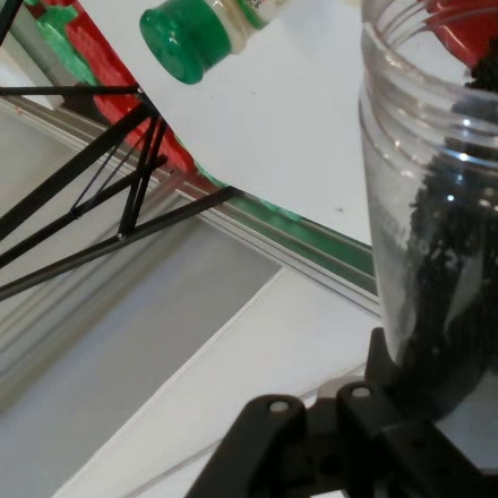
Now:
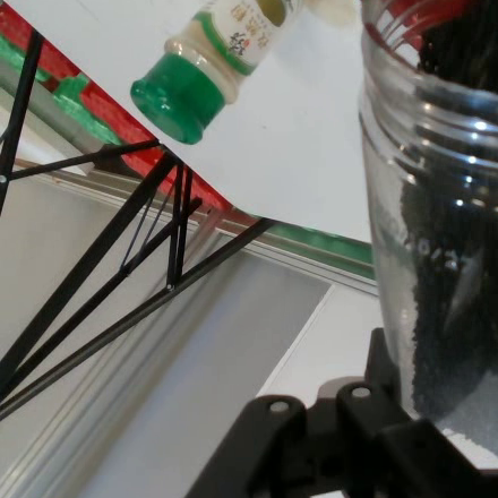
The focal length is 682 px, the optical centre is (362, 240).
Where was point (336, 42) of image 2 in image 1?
[347, 20]
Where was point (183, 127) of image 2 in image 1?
[185, 65]
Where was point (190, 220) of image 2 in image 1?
[152, 176]
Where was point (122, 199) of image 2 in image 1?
[84, 143]
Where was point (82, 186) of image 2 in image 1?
[45, 121]
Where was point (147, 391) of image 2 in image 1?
[74, 337]
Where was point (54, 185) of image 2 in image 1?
[16, 115]
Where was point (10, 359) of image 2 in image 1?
out of view
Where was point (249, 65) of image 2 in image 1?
[262, 20]
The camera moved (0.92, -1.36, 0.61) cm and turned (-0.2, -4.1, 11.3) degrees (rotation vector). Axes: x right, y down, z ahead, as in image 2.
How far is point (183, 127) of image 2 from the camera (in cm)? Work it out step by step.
In image 1: (185, 65)
Lens distortion: small
With the camera's turn undone = (185, 65) rotated by (0.2, 4.1, -11.3) degrees = (205, 98)
Disparity in y = 98 - 127 = -29 px
Pixels from centre = 98 - 240 = -142 px
Depth = (focal length × move down - pixels from centre × move ahead) / disparity = (682 × (-1.36) - (-142) × 0.61) / (-29) = (-927.52 - (-86.62)) / (-29) = -840.9 / (-29) = 29.0 cm
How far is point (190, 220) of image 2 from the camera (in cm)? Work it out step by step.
In image 1: (152, 176)
Lens distortion: small
With the camera's turn undone = (152, 176) rotated by (0.2, 4.1, -11.3) degrees = (196, 212)
Disparity in y = 212 - 220 = -8 px, too small to triangulate
Depth by eye ≈ 116.3 cm
